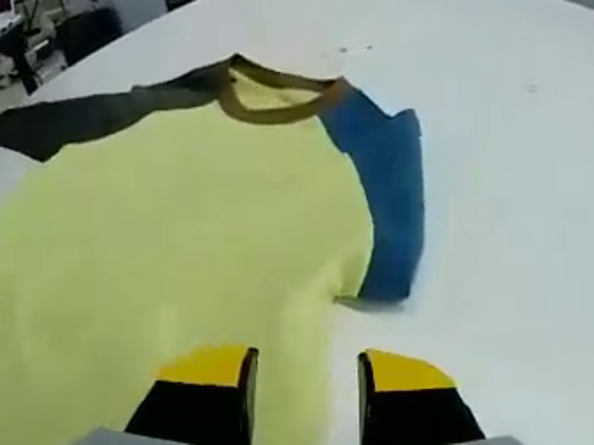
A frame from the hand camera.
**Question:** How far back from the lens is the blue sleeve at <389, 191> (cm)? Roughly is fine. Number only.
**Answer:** 24

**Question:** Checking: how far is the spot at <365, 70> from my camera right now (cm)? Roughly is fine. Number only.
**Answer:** 39

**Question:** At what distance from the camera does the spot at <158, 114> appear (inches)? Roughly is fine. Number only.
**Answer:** 14

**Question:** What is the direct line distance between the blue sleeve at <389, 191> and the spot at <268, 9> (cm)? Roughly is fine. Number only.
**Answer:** 52

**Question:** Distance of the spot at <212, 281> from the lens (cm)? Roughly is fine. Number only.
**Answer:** 21

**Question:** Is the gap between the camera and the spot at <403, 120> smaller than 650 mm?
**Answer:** Yes

